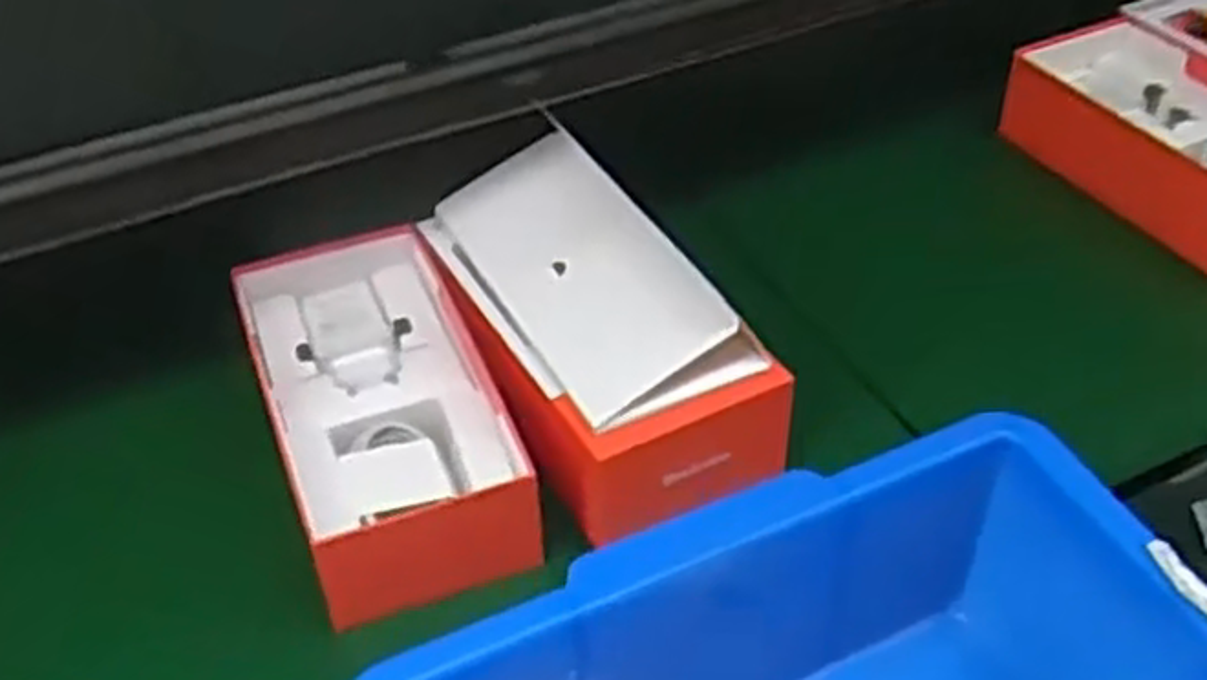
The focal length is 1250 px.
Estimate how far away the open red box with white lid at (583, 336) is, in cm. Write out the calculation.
Edges: (501, 160), (724, 494)
Physical size ≈ 17.3 cm
Size in pixels = √((724 − 501)² + (494 − 160)²) = 402 px
Depth = focal length × physical size ÷ size in pixels = 1250 × 17.3 ÷ 402 = 53.8 cm
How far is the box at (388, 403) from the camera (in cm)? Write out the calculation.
Edges: (339, 239), (447, 596)
Physical size ≈ 16.1 cm
Size in pixels = √((447 − 339)² + (596 − 239)²) = 373 px
Depth = focal length × physical size ÷ size in pixels = 1250 × 16.1 ÷ 373 = 54.0 cm
